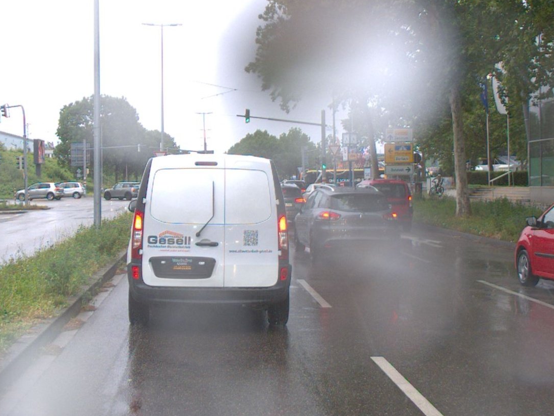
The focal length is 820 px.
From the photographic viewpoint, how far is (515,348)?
7.95 metres

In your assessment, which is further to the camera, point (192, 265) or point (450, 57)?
point (450, 57)

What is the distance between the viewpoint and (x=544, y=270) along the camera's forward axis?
41.2ft

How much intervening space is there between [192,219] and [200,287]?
2.13ft

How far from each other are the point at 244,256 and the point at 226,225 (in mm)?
350

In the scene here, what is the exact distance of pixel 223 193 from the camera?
8.30m

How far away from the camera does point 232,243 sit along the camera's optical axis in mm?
8311

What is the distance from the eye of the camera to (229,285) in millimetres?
8270

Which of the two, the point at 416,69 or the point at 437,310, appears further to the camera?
the point at 437,310

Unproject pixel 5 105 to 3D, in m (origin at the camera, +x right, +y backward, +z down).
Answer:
(-18.21, -54.05, -6.52)

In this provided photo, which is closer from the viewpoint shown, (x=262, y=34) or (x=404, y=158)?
(x=404, y=158)

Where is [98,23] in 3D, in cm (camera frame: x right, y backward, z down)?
(-404, -1827, -397)

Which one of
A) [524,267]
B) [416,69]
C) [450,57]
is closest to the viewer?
[524,267]

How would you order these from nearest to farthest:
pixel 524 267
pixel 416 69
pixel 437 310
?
1. pixel 524 267
2. pixel 416 69
3. pixel 437 310

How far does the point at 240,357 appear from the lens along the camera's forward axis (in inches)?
326

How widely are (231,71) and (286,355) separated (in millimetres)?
2761

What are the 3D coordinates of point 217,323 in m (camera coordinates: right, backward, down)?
(-0.60, -8.25, 1.10)

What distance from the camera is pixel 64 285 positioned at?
9.68 m

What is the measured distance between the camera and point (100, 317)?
8269 mm

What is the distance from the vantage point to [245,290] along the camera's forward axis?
8.25 m

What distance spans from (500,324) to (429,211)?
23966mm

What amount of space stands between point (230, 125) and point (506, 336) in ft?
11.5

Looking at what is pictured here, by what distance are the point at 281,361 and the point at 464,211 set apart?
2362 cm
